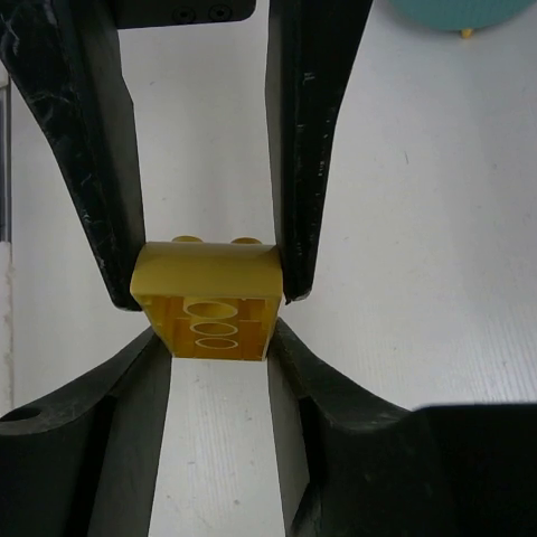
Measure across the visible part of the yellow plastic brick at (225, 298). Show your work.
Real span: about 3.2 cm
Opposite edges: (132, 294), (280, 301)
Span in the image = sqrt((280 - 132)^2 + (301 - 294)^2) = 148 px
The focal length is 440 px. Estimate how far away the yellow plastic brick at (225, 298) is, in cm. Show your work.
Depth = focal length * real span / span in the image = 440 * 3.2 / 148 = 9.5 cm
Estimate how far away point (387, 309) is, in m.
0.347
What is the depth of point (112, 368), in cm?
10.1
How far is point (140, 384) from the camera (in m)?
0.099
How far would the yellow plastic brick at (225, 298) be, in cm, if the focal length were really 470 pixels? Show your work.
Depth = focal length * real span / span in the image = 470 * 3.2 / 148 = 10.2 cm
